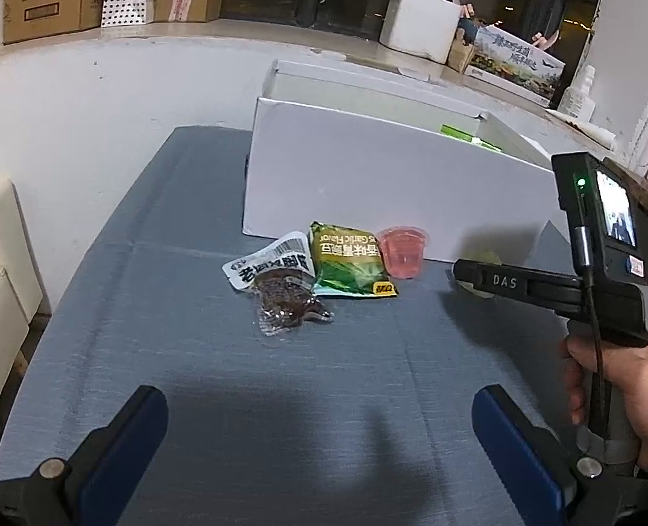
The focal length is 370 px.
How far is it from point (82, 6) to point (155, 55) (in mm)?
323

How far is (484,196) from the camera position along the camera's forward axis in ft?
0.98

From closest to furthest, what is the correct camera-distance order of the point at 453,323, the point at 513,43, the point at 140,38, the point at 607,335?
the point at 607,335, the point at 453,323, the point at 140,38, the point at 513,43

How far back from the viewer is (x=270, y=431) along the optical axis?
18.4 centimetres

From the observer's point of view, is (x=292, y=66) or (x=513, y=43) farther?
(x=513, y=43)

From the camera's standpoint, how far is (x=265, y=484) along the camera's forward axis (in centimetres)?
15.9

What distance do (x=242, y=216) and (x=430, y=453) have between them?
25.1cm

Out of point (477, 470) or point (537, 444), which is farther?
point (477, 470)

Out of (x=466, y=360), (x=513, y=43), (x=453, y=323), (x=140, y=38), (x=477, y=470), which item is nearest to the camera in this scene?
(x=477, y=470)

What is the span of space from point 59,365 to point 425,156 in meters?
0.29

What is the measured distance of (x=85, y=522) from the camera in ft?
0.17

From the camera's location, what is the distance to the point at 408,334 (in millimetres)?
263

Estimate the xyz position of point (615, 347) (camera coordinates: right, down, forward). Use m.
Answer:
(0.163, 0.045, 0.156)

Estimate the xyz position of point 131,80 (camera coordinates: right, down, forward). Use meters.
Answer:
(-0.301, -0.292, 0.477)

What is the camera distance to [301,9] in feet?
2.89

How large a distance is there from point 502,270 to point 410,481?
14.1 cm

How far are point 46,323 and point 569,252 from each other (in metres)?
1.16

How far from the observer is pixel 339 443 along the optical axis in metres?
0.19

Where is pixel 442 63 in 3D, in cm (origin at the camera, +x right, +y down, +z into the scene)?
(31.2, -53.3, 84.9)

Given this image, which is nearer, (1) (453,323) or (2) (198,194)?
(1) (453,323)

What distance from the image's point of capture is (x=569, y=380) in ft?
0.66

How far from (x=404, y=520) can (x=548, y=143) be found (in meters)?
0.72

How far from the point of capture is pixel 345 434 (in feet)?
0.63
